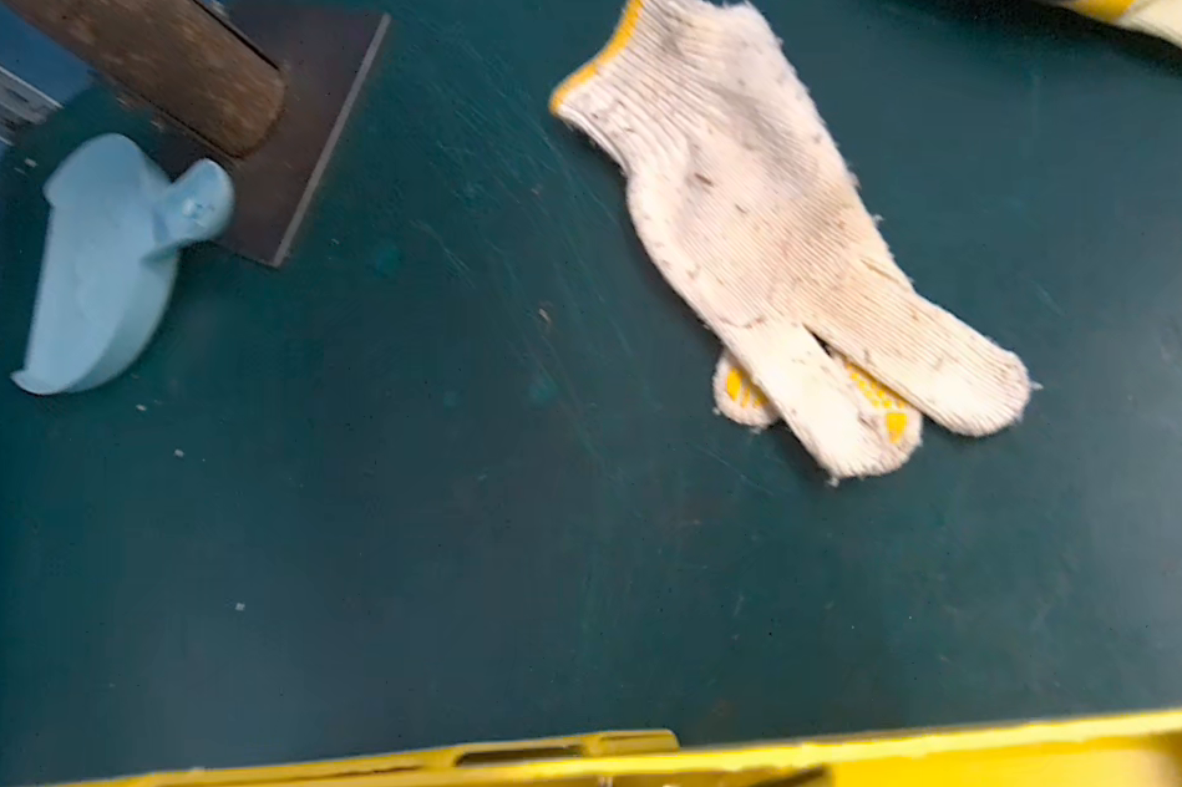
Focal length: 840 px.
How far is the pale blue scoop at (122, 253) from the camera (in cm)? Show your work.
Physical size ≈ 12.4 cm
Opposite edges: (84, 389), (149, 159)
Apparent size = √((149 − 84)² + (389 − 159)²) = 239 px
Distance = focal length × physical size / apparent size = 840 × 12.4 / 239 = 43.6 cm
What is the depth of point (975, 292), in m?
0.288
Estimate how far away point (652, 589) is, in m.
0.310
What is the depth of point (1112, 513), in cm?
25.5
